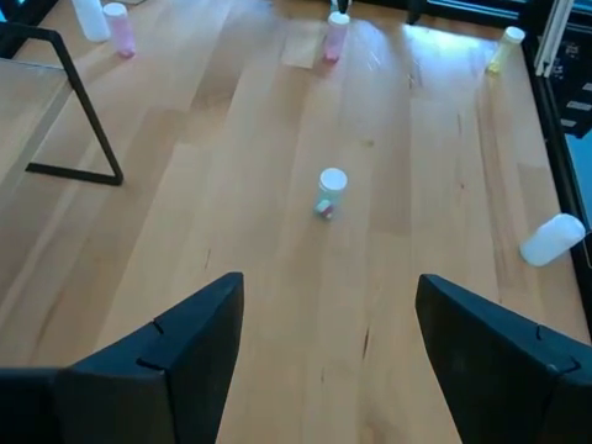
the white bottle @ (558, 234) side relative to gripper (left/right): right
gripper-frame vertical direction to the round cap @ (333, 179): down
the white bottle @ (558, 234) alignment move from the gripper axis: right by 25.4 centimeters, down by 8.9 centimeters
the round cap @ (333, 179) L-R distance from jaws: right by 2.7 centimeters
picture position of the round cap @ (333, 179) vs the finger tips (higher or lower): higher
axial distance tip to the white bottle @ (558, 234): 27.6 centimeters
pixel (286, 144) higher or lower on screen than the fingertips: higher
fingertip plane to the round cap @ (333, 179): 29.1 centimeters
